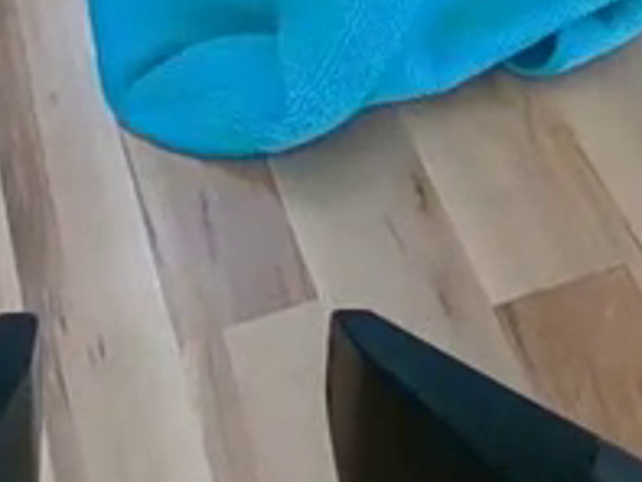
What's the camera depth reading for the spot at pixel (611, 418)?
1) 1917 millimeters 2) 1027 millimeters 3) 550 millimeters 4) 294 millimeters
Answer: 4)
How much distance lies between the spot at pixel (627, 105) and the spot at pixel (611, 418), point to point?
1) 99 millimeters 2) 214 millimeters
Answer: 1)
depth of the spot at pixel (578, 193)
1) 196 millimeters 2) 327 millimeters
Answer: 2)
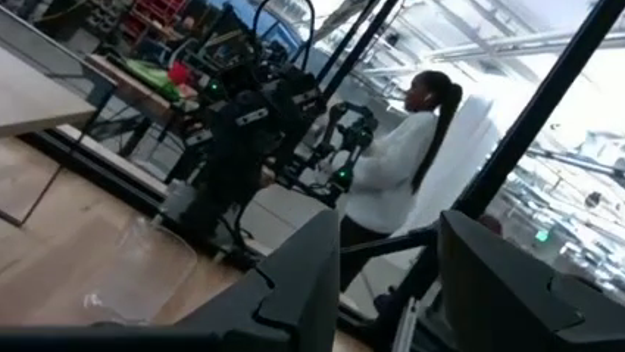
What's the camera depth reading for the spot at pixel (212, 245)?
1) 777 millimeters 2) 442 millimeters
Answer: 1)
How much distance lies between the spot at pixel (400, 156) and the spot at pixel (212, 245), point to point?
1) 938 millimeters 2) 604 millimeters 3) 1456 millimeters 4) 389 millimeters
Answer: 3)
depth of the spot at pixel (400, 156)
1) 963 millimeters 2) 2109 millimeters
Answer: 2)
